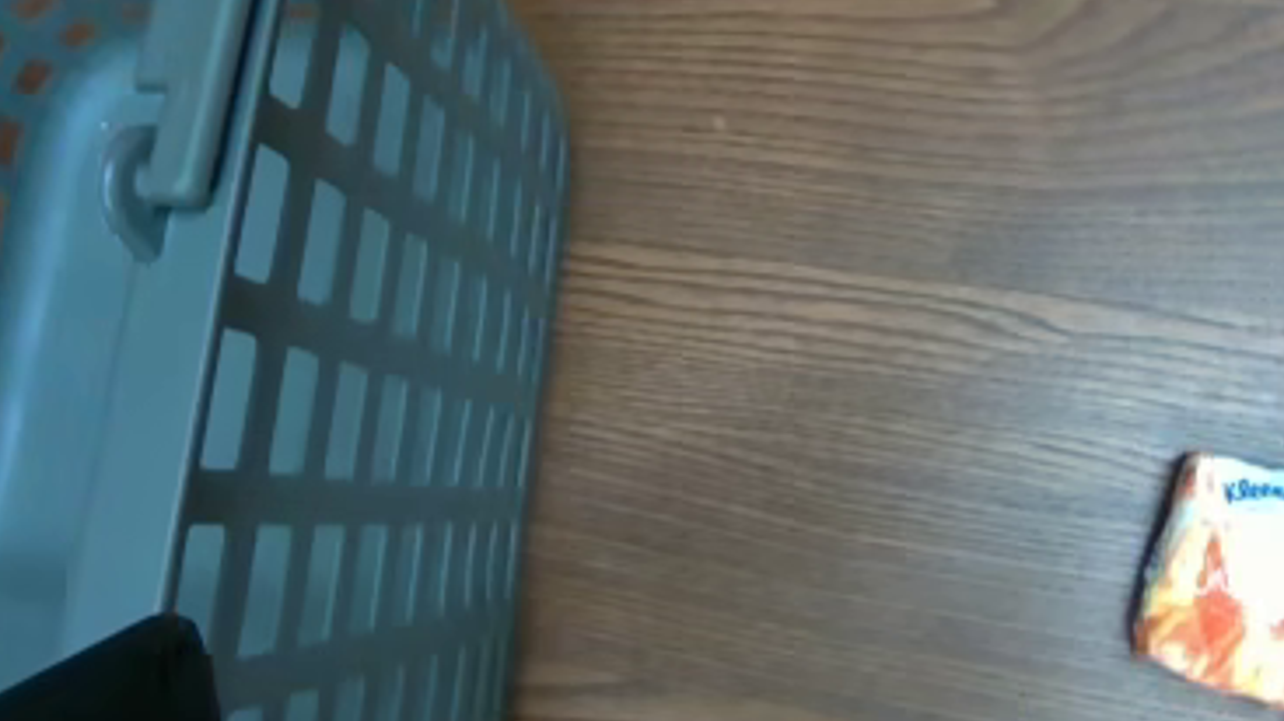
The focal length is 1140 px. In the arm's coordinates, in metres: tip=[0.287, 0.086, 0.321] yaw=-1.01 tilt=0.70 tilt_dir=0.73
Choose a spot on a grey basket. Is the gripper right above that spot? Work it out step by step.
Grey basket: at (169, 449)
Going straight down, the gripper lands at: (919, 586)
Offset right in the image ≈ -0.110 m
Offset up in the image ≈ 0.026 m
Image right, in the arm's axes = (cos(yaw), sin(yaw)) = (cos(-1.01), sin(-1.01)) = (0.532, -0.847)
Image up, in the arm's axes = (-sin(yaw), cos(yaw)) = (0.847, 0.532)
Move = offset right × image right + offset up × image up = -0.110 × (0.532, -0.847) + 0.026 × (0.847, 0.532) = (-0.036, 0.107) m
New position = tip + move = (0.287, 0.086) + (-0.036, 0.107) = (0.251, 0.193) m
Length of the move = √((-0.036)² + 0.107²) = 0.113 m
Lined up (within 0.02 m)? 0.113 ≥ 0.02, so no
